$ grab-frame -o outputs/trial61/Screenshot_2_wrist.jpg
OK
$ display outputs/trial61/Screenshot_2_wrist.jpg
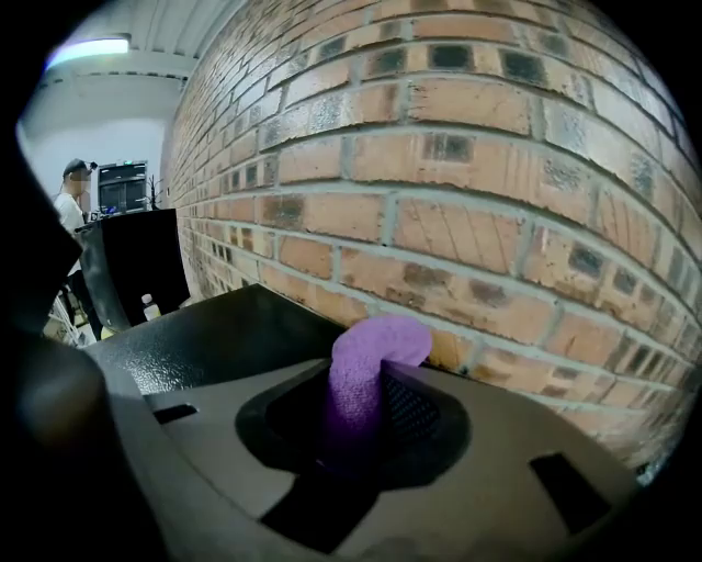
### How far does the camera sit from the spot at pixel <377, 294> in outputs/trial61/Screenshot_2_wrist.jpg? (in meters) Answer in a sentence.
Its depth is about 0.185 m.

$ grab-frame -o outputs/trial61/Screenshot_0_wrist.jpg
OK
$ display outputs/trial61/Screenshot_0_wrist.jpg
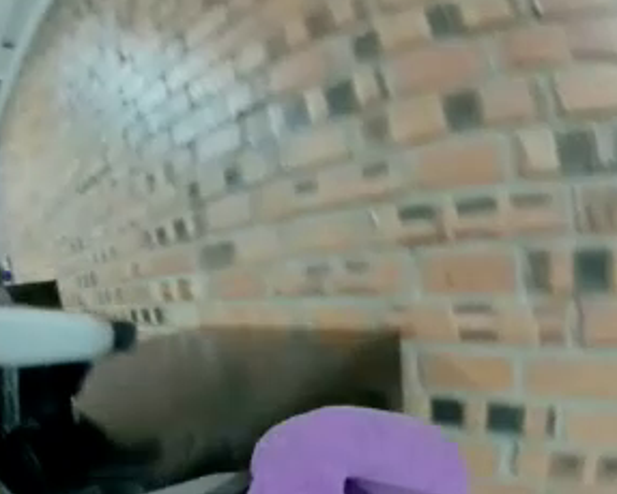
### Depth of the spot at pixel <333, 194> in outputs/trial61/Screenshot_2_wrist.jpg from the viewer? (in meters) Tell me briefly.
Depth: 0.177 m.

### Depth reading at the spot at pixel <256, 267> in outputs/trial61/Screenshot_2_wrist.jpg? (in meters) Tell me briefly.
About 0.310 m.

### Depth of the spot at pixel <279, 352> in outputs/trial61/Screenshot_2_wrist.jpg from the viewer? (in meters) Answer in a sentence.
It's roughly 0.155 m from the lens.

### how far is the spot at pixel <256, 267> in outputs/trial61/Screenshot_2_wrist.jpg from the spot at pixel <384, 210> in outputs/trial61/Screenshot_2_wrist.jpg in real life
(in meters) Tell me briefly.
Looks like 0.280 m.

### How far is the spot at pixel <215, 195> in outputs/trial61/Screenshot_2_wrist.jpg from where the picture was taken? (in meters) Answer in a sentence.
I'd estimate 0.354 m.

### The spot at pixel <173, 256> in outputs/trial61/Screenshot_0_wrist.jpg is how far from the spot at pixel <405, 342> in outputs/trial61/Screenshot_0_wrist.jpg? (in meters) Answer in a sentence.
I'd say 0.503 m.

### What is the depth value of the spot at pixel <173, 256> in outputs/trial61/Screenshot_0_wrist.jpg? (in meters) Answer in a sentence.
I'd say 0.663 m.

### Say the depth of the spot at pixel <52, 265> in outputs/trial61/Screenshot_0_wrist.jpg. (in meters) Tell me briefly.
About 1.170 m.

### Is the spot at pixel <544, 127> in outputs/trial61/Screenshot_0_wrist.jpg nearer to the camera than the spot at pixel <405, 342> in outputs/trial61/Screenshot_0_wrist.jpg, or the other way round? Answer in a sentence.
The spot at pixel <544, 127> in outputs/trial61/Screenshot_0_wrist.jpg sits closer.

